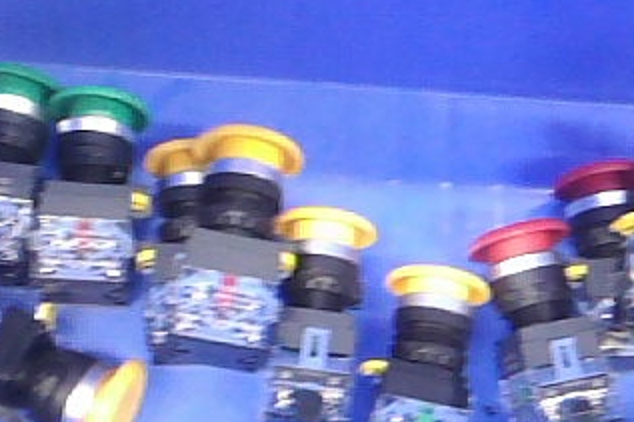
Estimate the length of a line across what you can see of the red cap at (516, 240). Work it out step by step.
Actual size: about 3.7 cm
Edge pixels: (469, 253), (567, 227)
Size in the image = sqrt((567 - 469)^2 + (253 - 227)^2) = 101 px
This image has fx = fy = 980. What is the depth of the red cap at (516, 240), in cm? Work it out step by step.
Depth = focal length * actual size / size in the image = 980 * 3.7 / 101 = 35.9 cm
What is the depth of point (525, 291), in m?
0.355
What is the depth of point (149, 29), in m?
0.376
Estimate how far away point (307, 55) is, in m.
0.390
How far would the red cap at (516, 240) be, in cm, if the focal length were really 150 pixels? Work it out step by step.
Depth = focal length * actual size / size in the image = 150 * 3.7 / 101 = 5.5 cm
